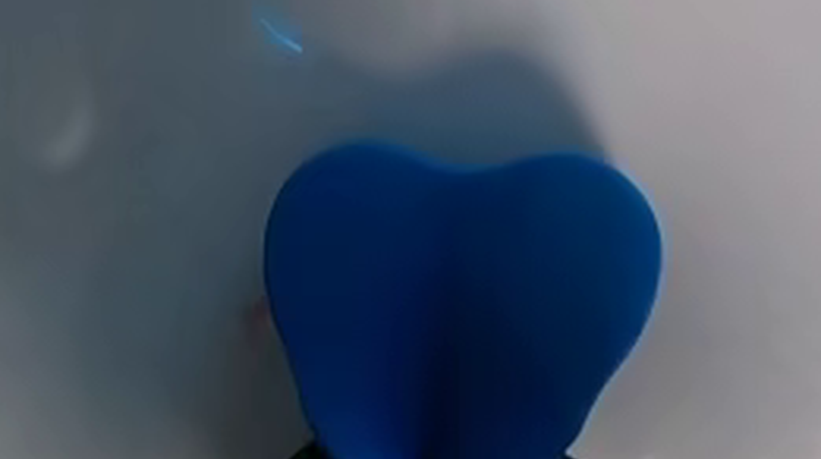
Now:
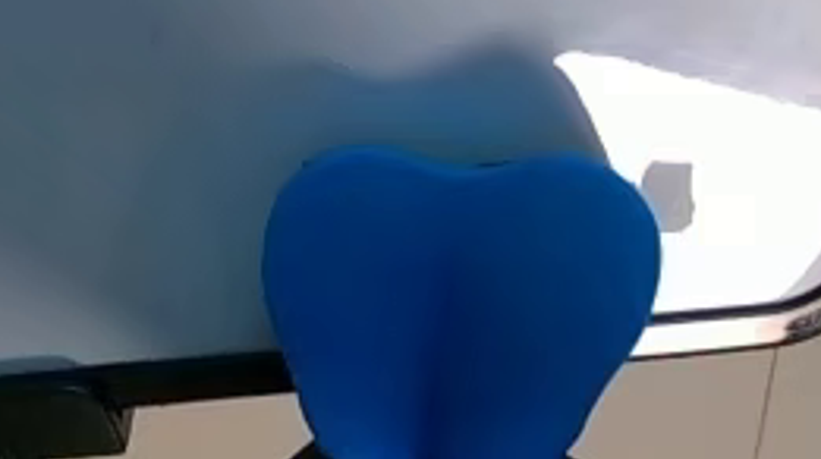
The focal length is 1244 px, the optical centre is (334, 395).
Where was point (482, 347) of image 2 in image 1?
moved
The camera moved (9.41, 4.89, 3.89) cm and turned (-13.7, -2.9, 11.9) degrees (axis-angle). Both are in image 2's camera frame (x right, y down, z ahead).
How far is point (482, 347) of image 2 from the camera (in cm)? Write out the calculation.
Same point in image 1: it moved, so can't triangulate
Depth ≈ 10.6 cm
